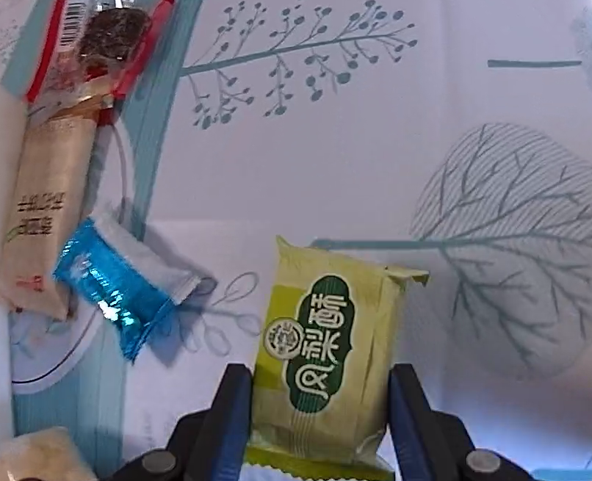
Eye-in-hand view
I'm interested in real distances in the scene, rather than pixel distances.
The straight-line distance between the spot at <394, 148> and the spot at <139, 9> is 18.2 cm.
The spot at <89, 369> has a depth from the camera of 21.5 cm.
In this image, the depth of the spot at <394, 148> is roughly 18.3 cm.
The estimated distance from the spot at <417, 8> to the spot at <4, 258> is 27.6 cm.
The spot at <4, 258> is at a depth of 23.9 cm.
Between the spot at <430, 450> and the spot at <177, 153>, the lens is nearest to the spot at <430, 450>.
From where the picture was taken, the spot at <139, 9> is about 23.9 cm away.
